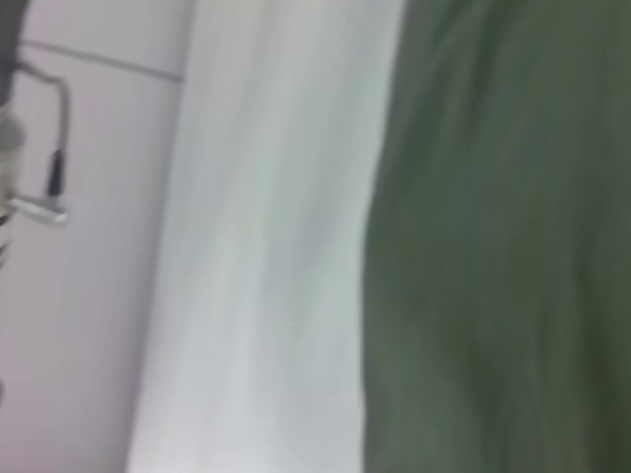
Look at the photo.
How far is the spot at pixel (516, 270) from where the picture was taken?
Its depth is about 0.297 m.

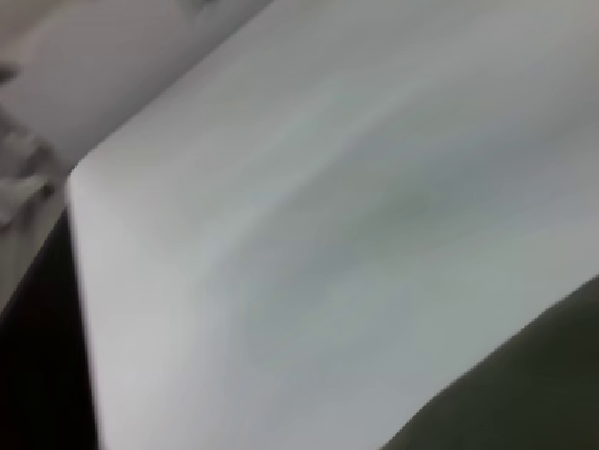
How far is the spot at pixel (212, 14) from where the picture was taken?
Its depth is about 0.792 m.

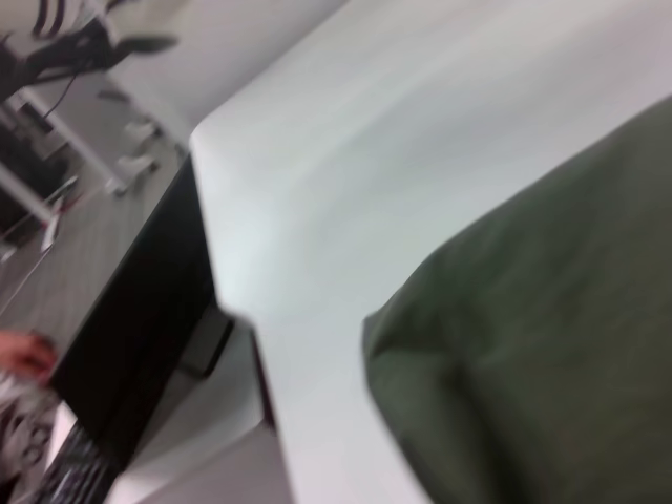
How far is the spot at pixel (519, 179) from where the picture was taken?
Its depth is about 0.396 m.

